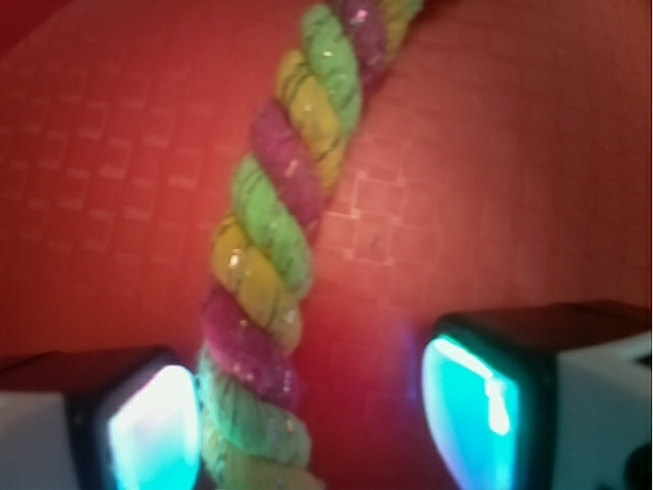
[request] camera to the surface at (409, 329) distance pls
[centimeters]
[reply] 8.7
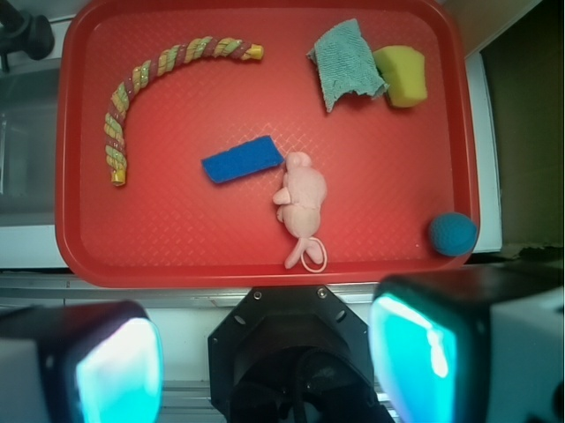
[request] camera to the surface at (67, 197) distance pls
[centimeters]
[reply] 26.6
